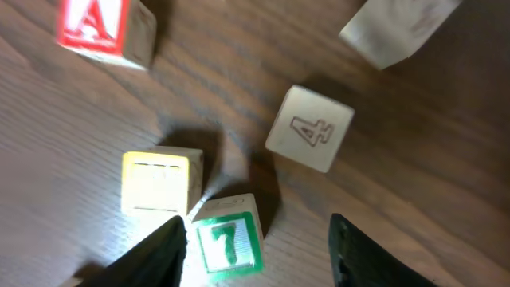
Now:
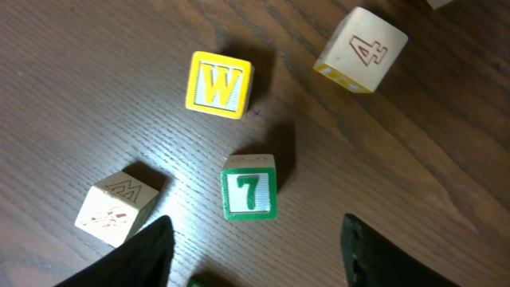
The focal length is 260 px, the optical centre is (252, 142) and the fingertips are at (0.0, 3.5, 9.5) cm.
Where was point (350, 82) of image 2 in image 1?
[300, 163]
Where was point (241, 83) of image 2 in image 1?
[181, 180]
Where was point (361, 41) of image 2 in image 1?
[303, 121]
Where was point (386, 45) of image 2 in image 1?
[331, 122]
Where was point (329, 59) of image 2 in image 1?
[271, 144]
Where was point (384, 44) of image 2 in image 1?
[328, 121]
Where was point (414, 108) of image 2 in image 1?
[379, 170]
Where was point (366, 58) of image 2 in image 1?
[312, 139]
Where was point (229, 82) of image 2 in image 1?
[167, 181]
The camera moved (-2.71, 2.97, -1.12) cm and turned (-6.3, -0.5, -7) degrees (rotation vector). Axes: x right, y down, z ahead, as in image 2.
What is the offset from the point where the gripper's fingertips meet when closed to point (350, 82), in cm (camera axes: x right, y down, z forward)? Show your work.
In image 1: (300, 163)
Lens distortion: small
Without the rotation = (300, 163) rotated by (6.3, 0.5, 7) degrees = (301, 140)
Shift in y = 140 - 82 = 58 px
Pixels from centre = 140 - 142 = -2 px
Depth = (focal length * move down - pixels from centre * move ahead) / shift = (260 * 2.97 - (-2) * (-1.12)) / 58 = (772.2 - 2.24) / 58 = 769.96 / 58 = 13.3 cm
Right of the camera = (x - centre x) * depth / focal length = (350 - 252) * 13.3 / 260 = 5.0 cm
Down from the camera = (y - centre y) * depth / focal length = (82 - 142) * 13.3 / 260 = -3.1 cm
From the fingertips = (right, down, depth) - fingertips = (5.0, -3.1, 13.3) - (0.0, 3.5, 9.5) = (5.0, -6.6, 3.8) cm
Would closing now pinch that exact spot? no
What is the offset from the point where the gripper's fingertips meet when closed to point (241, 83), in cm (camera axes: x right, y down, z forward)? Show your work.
In image 1: (181, 180)
Lens distortion: small
Without the rotation = (181, 180) rotated by (6.3, 0.5, 7) degrees = (182, 142)
Shift in x = 182 - 241 = -59 px
Pixels from centre = 182 - 252 = -70 px
Depth = (focal length * move right - pixels from centre * move ahead) / shift = (260 * (-2.71) - (-70) * (-1.12)) / (-59) = (-704.6 - 78.4) / (-59) = -783 / (-59) = 13.3 cm
Right of the camera = (x - centre x) * depth / focal length = (241 - 252) * 13.3 / 260 = -0.6 cm
Down from the camera = (y - centre y) * depth / focal length = (83 - 142) * 13.3 / 260 = -3.0 cm
From the fingertips = (right, down, depth) - fingertips = (-0.6, -3.0, 13.3) - (0.0, 3.5, 9.5) = (-0.6, -6.5, 3.8) cm
Would closing now pinch that exact spot? no
